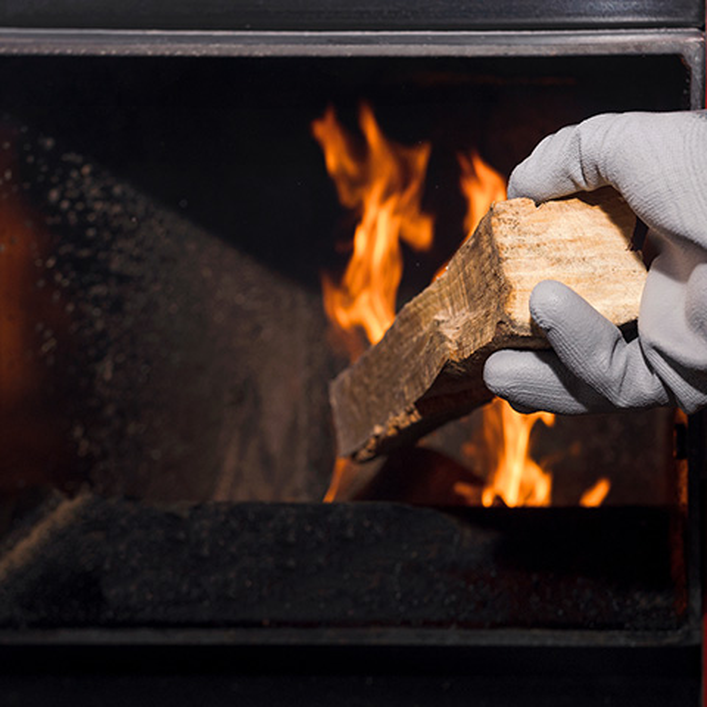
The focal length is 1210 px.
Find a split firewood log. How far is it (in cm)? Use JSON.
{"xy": [483, 315], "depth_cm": 61.5}
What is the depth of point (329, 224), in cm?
88.8
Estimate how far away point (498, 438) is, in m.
0.884
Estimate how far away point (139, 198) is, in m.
0.868
